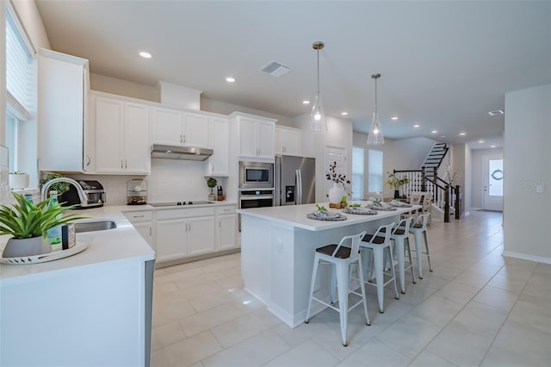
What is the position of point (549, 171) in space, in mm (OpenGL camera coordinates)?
(4261, 181, -3873)

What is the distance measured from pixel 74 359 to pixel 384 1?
3076 mm

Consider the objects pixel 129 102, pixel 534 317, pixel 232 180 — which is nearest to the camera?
pixel 534 317

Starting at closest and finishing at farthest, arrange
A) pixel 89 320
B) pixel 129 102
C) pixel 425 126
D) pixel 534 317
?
pixel 89 320 < pixel 534 317 < pixel 129 102 < pixel 425 126

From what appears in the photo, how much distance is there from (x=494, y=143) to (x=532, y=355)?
1022 cm

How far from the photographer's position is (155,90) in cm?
404

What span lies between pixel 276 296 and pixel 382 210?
5.29 ft

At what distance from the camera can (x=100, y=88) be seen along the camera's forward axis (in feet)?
11.8

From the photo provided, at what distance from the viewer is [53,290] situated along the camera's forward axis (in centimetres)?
104

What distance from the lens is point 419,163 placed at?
10055mm

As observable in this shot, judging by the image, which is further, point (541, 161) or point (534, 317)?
point (541, 161)

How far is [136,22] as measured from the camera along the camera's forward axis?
2414mm

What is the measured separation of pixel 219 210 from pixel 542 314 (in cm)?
394

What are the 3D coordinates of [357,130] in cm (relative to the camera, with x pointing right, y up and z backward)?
(239, 154, -725)

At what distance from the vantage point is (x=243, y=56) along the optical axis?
3.04 metres

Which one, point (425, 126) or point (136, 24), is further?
point (425, 126)

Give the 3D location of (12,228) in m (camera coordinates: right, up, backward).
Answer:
(-1.10, -0.19, -1.05)

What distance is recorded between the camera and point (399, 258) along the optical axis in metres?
2.87

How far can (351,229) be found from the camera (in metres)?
2.90

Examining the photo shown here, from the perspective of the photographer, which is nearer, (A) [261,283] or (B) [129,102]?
(A) [261,283]

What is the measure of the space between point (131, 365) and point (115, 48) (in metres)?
3.16

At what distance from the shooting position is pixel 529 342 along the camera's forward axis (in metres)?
1.98

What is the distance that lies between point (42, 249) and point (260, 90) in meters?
3.68
